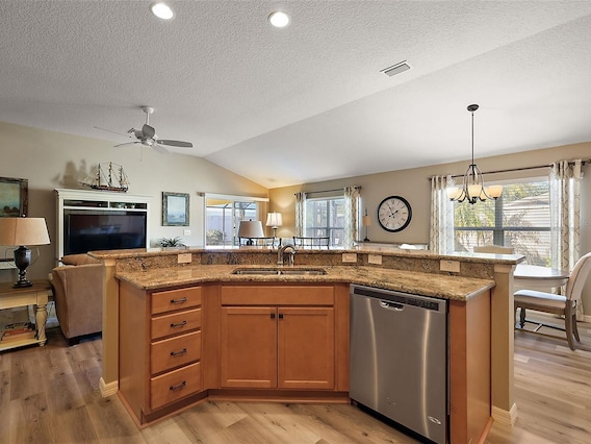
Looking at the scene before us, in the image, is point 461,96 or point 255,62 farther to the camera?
point 461,96

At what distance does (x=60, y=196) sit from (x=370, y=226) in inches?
229

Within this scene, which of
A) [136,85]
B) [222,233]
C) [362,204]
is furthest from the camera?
[222,233]

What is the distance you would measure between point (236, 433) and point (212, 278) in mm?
955

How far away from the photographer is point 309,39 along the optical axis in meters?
2.53

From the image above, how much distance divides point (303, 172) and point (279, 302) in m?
5.18

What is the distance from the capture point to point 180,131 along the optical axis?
5136mm

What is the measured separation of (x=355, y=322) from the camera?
79.8 inches

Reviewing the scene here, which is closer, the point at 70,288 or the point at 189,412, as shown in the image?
the point at 189,412

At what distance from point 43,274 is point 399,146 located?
6493 millimetres

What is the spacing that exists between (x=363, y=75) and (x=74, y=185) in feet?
17.8

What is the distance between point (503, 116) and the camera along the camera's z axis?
3812 mm

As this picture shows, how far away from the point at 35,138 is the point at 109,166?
1.18m

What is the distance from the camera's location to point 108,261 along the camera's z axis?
2136mm

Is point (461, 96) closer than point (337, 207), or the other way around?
point (461, 96)

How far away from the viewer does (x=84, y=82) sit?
3314mm

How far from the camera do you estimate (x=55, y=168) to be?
517 centimetres

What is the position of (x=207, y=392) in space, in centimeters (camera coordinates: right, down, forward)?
(-65, 125, 216)

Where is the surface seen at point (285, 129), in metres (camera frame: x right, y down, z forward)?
(-0.18, -1.60, 5.18)

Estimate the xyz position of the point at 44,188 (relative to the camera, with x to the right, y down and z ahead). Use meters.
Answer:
(-4.45, -0.60, 5.06)

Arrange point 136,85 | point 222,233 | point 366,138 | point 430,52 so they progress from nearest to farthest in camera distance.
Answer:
point 430,52
point 136,85
point 366,138
point 222,233

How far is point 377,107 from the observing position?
13.3 ft

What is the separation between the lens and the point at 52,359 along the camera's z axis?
8.98ft
